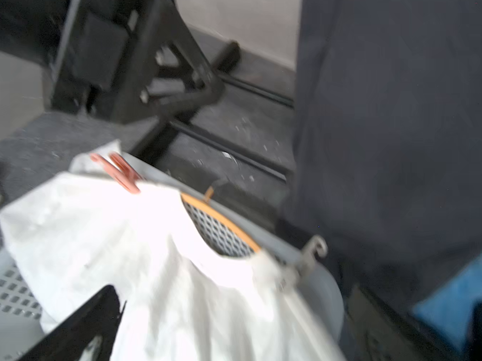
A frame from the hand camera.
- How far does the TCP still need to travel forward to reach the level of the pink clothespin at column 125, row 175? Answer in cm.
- approximately 18.5 centimetres
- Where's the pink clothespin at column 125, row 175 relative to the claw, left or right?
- left
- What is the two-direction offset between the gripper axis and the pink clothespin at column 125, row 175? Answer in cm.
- left: 13.7 centimetres, down: 5.7 centimetres
